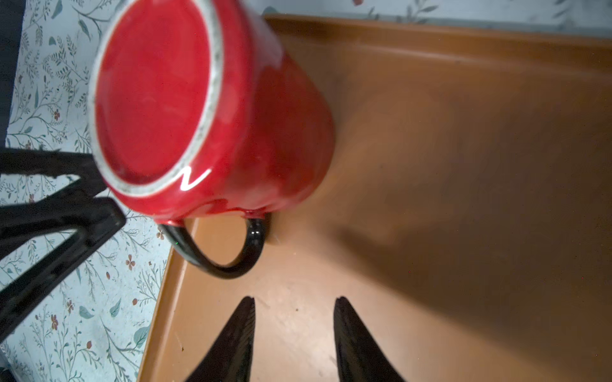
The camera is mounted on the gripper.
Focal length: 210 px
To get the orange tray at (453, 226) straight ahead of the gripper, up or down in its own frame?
up
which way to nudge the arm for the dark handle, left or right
left
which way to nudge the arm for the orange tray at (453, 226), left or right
right
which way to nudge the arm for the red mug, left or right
left
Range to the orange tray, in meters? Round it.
approx. 0.11 metres
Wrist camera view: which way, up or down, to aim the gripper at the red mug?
up
